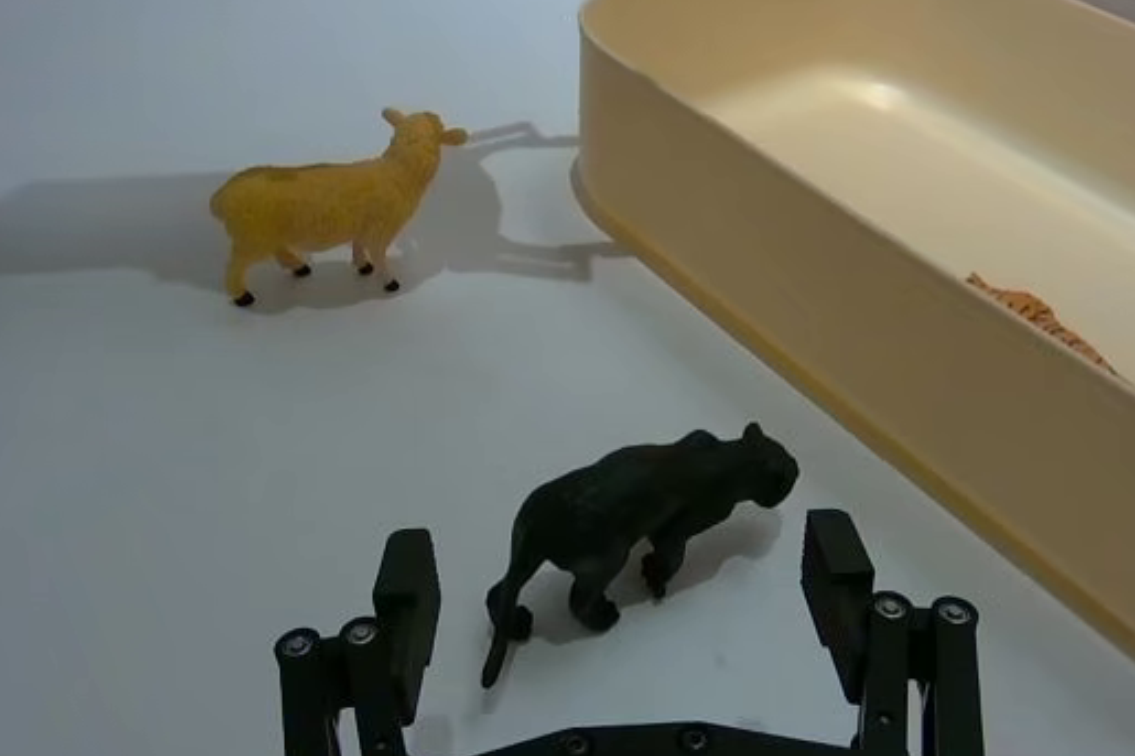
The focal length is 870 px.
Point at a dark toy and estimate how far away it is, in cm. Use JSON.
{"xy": [662, 492], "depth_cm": 22.4}
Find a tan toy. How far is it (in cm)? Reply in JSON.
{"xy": [280, 212], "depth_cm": 29.4}
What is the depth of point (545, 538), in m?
0.214
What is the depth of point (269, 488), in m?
0.268
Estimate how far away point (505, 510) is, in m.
0.272
